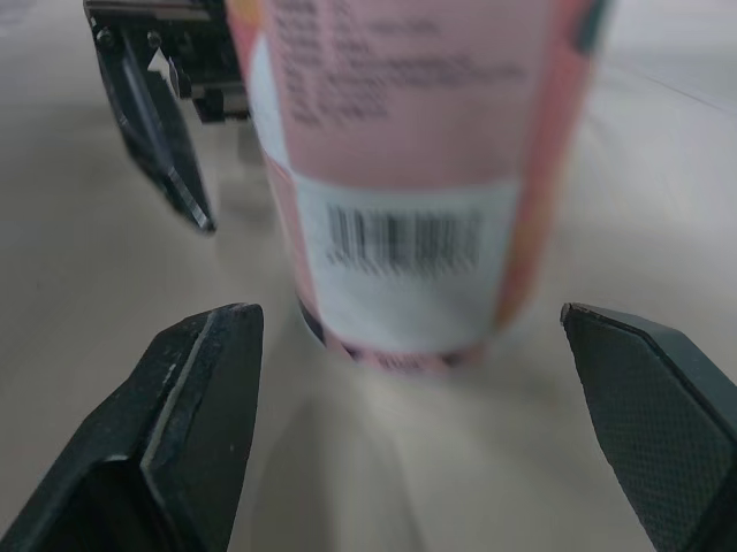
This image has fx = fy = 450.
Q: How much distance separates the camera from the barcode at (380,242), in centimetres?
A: 7.6 centimetres
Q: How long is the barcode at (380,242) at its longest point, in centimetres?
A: 2.6 centimetres
